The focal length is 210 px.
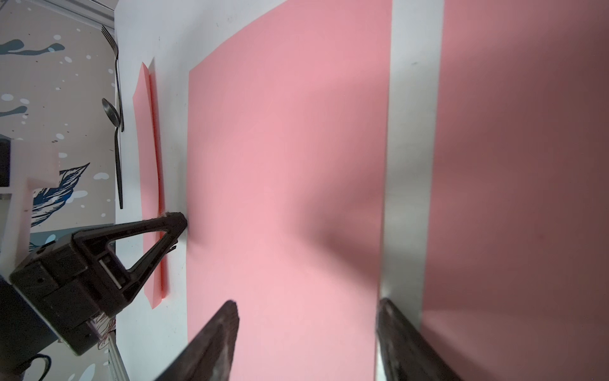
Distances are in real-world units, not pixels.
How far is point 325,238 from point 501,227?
72mm

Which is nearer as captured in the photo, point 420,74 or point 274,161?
point 420,74

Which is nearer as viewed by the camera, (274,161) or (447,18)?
(447,18)

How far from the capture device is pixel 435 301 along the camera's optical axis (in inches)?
3.33

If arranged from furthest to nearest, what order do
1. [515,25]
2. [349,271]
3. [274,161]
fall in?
1. [274,161]
2. [349,271]
3. [515,25]

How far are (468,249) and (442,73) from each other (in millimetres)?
62

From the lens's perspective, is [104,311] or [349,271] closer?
[349,271]

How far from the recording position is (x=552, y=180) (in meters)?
0.064

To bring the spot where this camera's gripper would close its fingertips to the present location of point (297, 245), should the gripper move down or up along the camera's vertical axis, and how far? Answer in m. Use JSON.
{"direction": "up", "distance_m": 0.019}

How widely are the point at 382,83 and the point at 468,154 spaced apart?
0.043 metres

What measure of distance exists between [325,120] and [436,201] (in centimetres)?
6.2

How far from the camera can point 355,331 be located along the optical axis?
10.6 centimetres

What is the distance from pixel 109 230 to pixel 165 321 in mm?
175

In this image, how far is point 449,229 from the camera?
0.081 m

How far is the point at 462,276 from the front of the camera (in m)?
0.079

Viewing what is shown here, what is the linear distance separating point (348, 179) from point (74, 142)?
67.2 centimetres

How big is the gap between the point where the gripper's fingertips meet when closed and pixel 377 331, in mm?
34

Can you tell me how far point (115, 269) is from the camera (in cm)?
16.1

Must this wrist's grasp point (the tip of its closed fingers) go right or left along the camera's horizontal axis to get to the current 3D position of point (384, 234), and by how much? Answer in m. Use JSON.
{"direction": "right", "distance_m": 0.035}

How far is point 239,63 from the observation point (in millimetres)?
160

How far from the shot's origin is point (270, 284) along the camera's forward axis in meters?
0.144

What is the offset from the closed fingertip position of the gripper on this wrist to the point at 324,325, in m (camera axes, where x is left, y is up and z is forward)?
(-0.010, -0.020, 0.023)

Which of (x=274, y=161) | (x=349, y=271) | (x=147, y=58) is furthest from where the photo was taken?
(x=147, y=58)

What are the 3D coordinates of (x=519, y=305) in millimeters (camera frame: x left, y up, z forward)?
(-70, -36, 69)

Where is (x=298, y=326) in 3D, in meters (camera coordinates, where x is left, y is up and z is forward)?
(0.004, -0.078, 0.130)

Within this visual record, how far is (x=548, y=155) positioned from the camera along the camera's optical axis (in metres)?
0.064

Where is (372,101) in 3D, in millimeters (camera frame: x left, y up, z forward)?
(-30, 36, 97)
